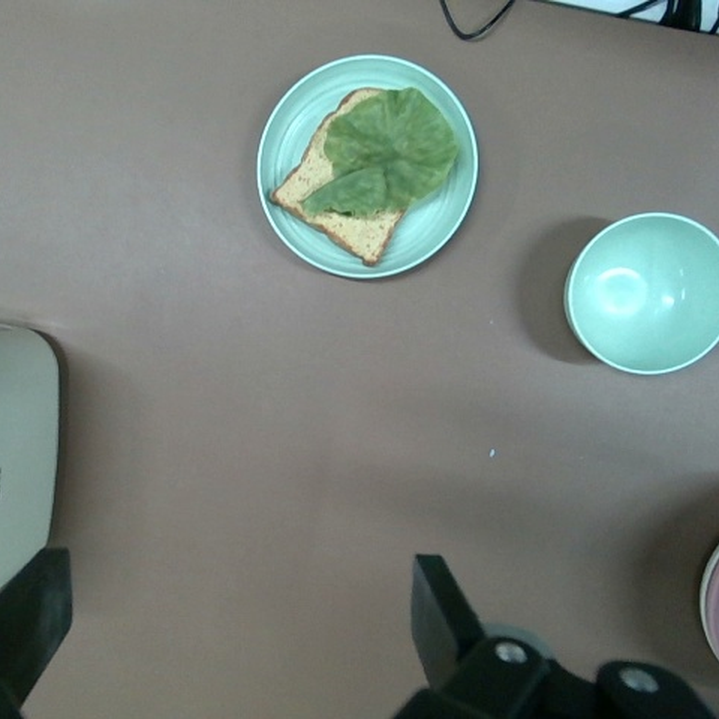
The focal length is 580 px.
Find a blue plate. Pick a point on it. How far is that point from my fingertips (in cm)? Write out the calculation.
Where the fingertips would meet: at (242, 585), depth ≈ 16.4 cm
Blue plate: at (435, 217), depth ≈ 53.6 cm
Forward = object depth - fingertip depth = 53.6 - 16.4 = 37.2 cm
Right of the fingertips ≈ 15.5 cm
Down from the fingertips ≈ -19.9 cm
Distance = √(forward² + right² + down²) = √(37.2² + 15.5² + (-19.9)²) = 44.9 cm
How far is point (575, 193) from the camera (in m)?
0.528
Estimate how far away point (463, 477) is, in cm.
55.9
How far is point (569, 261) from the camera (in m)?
0.533
